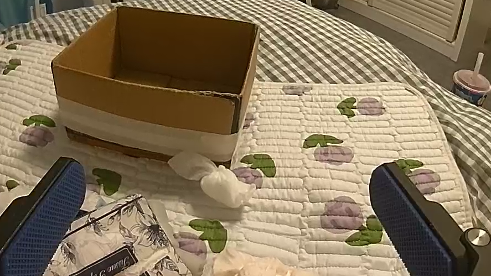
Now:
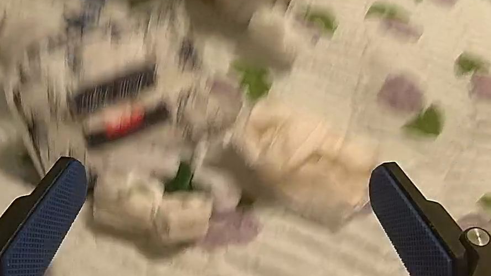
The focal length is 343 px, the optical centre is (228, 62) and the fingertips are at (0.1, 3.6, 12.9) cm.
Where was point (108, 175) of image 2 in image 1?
out of view
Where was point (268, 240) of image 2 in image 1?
out of view
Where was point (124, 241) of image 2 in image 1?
out of view
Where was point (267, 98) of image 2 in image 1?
[224, 251]
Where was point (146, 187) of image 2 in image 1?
out of view
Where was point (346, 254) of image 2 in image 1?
out of view
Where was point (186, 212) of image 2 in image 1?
out of view
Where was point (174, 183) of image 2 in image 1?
out of view
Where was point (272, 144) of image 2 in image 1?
out of view
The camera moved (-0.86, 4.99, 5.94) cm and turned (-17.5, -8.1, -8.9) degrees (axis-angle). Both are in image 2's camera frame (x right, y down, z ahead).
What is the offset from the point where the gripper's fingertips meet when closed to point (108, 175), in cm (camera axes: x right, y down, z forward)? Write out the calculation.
Match in image 1: out of view, so can't triangulate
Depth by eye ≈ 16.1 cm
Right of the camera ≈ -6.2 cm
Down from the camera ≈ 5.8 cm
From the fingertips = (right, down, depth) - fingertips = (-6.2, 5.8, 16.1) - (0.1, 3.6, 12.9) = (-6.3, 2.2, 3.2) cm
Between the fingers? no
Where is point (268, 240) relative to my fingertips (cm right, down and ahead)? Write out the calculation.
Match in image 1: out of view, so can't triangulate
Depth by eye ≈ 18.2 cm
Right of the camera ≈ 2.4 cm
Down from the camera ≈ 10.5 cm
From the fingertips = (right, down, depth) - fingertips = (2.4, 10.5, 18.2) - (0.1, 3.6, 12.9) = (2.3, 6.9, 5.3) cm
Between the fingers? no
